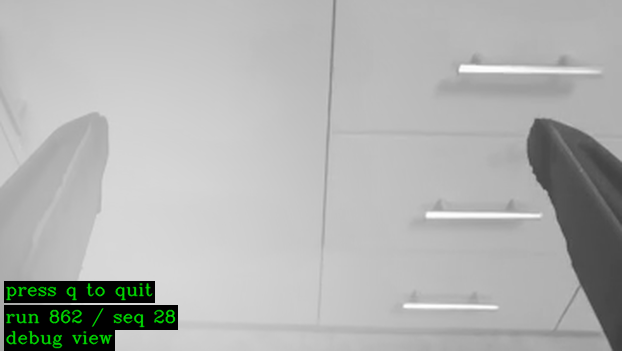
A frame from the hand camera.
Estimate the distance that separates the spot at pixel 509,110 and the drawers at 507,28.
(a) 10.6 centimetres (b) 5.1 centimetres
a
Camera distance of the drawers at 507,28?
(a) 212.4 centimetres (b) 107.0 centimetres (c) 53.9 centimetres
c
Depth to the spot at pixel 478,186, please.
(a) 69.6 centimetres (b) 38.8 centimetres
a
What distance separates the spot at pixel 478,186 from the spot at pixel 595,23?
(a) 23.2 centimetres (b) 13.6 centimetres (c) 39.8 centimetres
a
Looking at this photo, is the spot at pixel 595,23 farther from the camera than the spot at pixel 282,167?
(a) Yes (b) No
b
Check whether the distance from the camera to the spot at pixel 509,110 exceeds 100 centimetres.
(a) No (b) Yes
a
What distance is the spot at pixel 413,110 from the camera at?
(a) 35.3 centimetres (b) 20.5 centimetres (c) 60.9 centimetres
c
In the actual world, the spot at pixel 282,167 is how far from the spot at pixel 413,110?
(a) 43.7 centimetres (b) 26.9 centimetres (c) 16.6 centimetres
c
